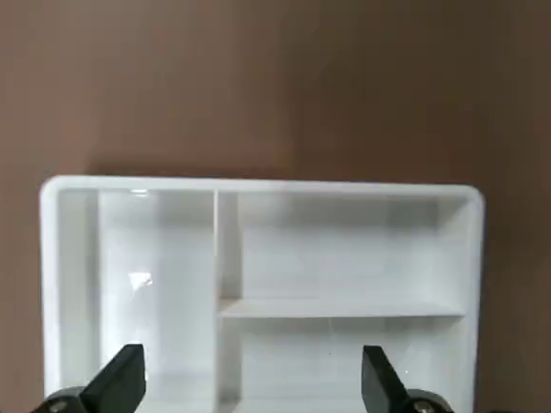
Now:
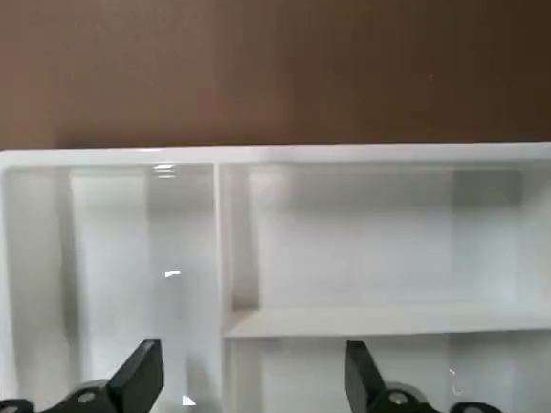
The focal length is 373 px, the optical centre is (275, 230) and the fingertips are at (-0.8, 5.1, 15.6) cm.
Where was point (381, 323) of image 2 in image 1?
[335, 308]
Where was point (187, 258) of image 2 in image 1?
[188, 259]
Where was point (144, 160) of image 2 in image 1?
[163, 186]
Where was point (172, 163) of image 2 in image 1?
[182, 188]
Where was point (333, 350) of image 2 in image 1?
[300, 329]
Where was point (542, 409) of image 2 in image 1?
[445, 371]
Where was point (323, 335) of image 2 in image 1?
[295, 317]
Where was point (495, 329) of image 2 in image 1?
[414, 315]
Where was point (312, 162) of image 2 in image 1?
[287, 193]
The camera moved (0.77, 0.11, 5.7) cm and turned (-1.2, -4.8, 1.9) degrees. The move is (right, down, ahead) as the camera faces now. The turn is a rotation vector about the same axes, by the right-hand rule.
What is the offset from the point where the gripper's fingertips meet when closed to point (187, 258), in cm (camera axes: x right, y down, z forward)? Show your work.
In image 1: (188, 259)
Lens distortion: small
With the camera's turn undone = (188, 259) rotated by (1.2, 4.8, -1.9) degrees = (221, 253)
Parallax in x = 221 - 187 = 34 px
Pixels from centre = 221 - 275 = -54 px
Depth = (focal length * move right - pixels from centre * move ahead) / parallax = (373 * 0.77 - (-54) * 5.7) / 34 = (287.21 - (-307.8)) / 34 = 595.01 / 34 = 17.5 cm
Right of the camera = (x - centre x) * depth / focal length = (187 - 275) * 17.5 / 373 = -4.1 cm
Down from the camera = (y - centre y) * depth / focal length = (258 - 230) * 17.5 / 373 = 1.3 cm
From the fingertips = (right, down, depth) - fingertips = (-4.1, 1.3, 17.5) - (-0.8, 5.1, 15.6) = (-3.3, -3.8, 1.9) cm
If I closed now, would that point be between the fingertips? no
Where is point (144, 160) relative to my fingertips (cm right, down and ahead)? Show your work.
In image 1: (163, 186)
Lens distortion: small
With the camera's turn undone = (163, 186) rotated by (1.2, 4.8, -1.9) degrees = (195, 182)
Parallax in x = 195 - 144 = 51 px
Pixels from centre = 195 - 275 = -80 px
Depth = (focal length * move right - pixels from centre * move ahead) / parallax = (373 * 0.77 - (-80) * 5.7) / 51 = (287.21 - (-456)) / 51 = 743.21 / 51 = 14.6 cm
Right of the camera = (x - centre x) * depth / focal length = (144 - 275) * 14.6 / 373 = -5.1 cm
Down from the camera = (y - centre y) * depth / focal length = (160 - 230) * 14.6 / 373 = -2.7 cm
From the fingertips = (right, down, depth) - fingertips = (-5.1, -2.7, 14.6) - (-0.8, 5.1, 15.6) = (-4.3, -7.8, -1.0) cm
If I closed now, would that point be between the fingertips? no
